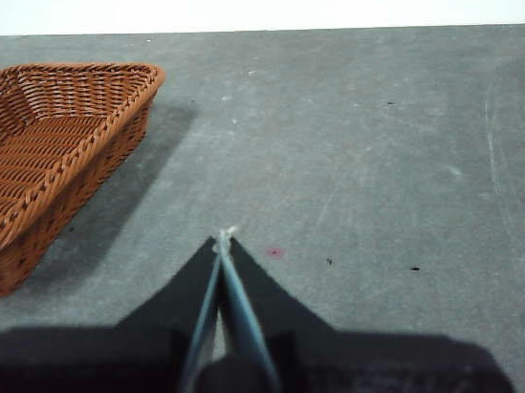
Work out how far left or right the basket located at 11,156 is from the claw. 20.6 cm to the left, roughly.
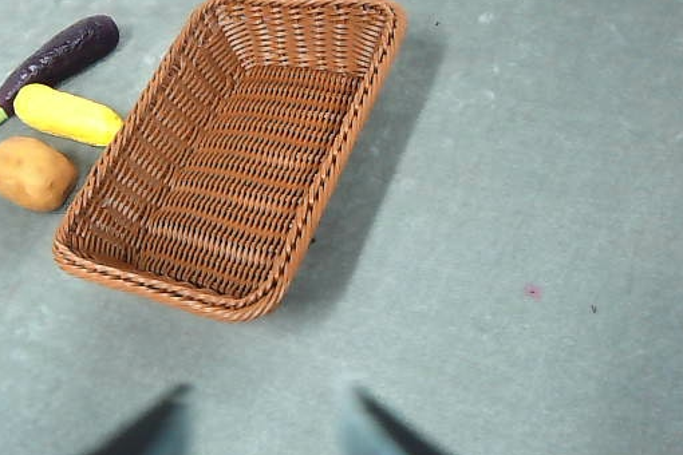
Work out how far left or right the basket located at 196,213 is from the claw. 6.4 cm to the left, roughly.
